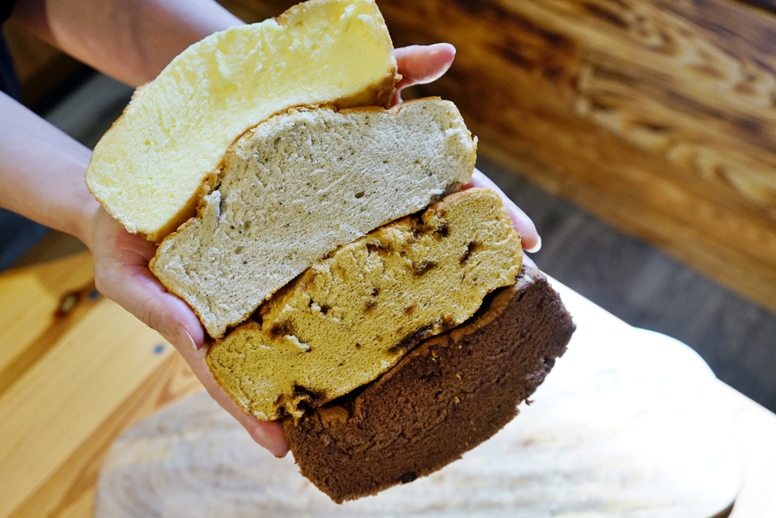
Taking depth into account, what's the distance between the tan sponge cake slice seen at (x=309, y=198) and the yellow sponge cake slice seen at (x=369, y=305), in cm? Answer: About 6 cm
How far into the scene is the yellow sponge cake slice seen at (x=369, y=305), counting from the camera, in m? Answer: About 0.48 m
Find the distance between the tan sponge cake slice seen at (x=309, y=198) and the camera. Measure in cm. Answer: About 45 cm
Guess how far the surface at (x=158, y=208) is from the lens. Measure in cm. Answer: About 44 cm
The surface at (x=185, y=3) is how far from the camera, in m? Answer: About 0.58 m
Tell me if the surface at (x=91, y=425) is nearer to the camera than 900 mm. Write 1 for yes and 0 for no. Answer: 1
